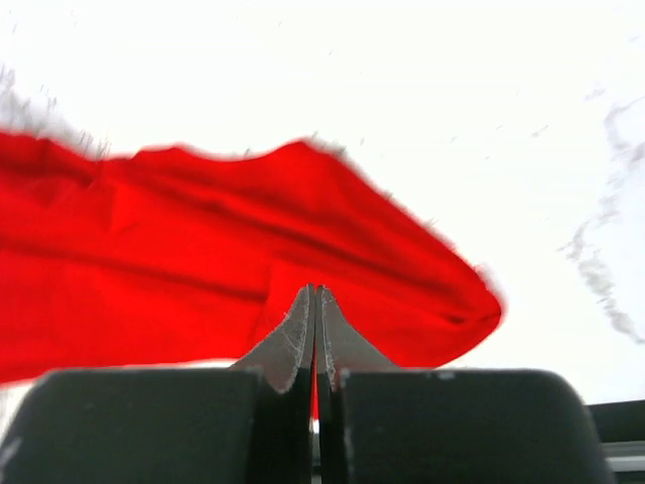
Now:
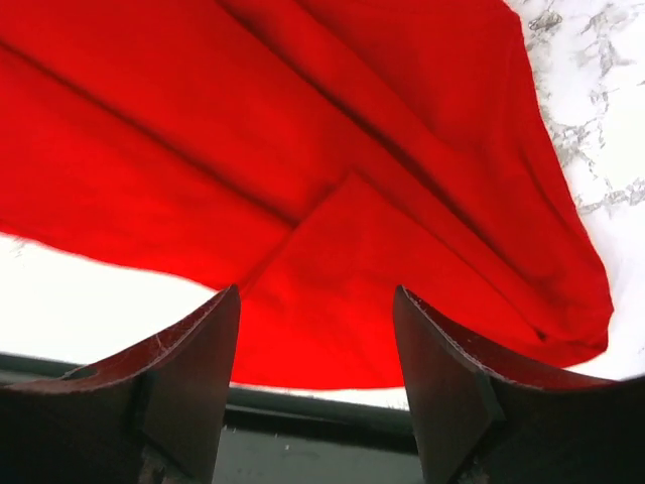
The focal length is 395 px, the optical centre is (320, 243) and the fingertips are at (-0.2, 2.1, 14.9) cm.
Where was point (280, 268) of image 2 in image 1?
[264, 329]
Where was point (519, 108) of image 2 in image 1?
[354, 192]
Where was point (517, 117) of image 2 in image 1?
[354, 196]
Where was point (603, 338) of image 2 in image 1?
[499, 306]
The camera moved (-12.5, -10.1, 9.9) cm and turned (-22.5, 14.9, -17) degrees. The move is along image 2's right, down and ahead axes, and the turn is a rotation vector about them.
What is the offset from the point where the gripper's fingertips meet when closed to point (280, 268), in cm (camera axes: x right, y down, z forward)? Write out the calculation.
Same point in image 1: (264, 329)
Lens distortion: small
Corrected for the turn = (264, 329) rotated by (22.5, -14.9, 17) degrees = (152, 135)
Parallax in y = 135 - 268 = -133 px
Pixels from centre = 135 - 243 = -108 px
Depth = (focal length · move down - pixels from centre · move ahead) / parallax = (395 · (-10.1) - (-108) · 9.9) / (-133) = (-3989.5 - (-1069.2)) / (-133) = -2920.3 / (-133) = 22.0 cm
Right of the camera = (x - centre x) · depth / focal length = (280 - 320) · 22.0 / 395 = -2.2 cm
Down from the camera = (y - centre y) · depth / focal length = (268 - 243) · 22.0 / 395 = 1.4 cm
From the fingertips = (right, down, depth) - fingertips = (-2.2, 1.4, 22.0) - (-0.2, 2.1, 14.9) = (-2.0, -0.7, 7.1) cm
Between the fingers? no
